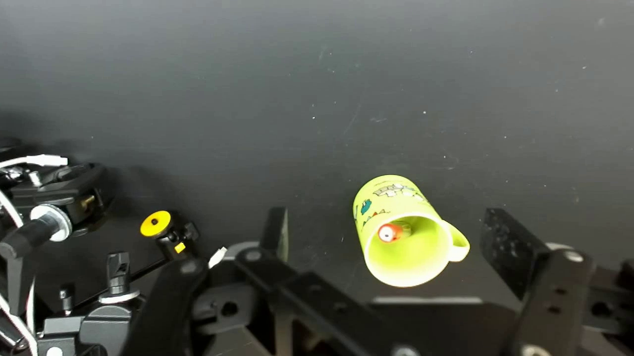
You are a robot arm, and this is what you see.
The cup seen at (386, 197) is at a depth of 0.373 metres.
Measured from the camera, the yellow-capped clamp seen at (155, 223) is 0.402 metres away.
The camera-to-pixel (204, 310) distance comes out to 0.103 metres.
